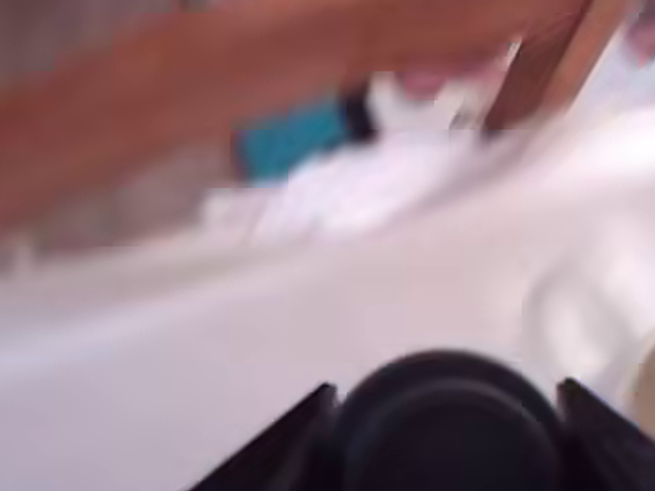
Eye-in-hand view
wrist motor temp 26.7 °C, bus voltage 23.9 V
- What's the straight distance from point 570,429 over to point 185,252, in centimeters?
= 15.4
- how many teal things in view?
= Just one
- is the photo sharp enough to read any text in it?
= No, it's too blurry to read any text.
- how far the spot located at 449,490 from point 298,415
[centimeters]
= 2.5
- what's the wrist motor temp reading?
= The wrist motor is at 26.7 °C.
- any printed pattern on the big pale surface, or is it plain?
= It looks plain, with no printed pattern.
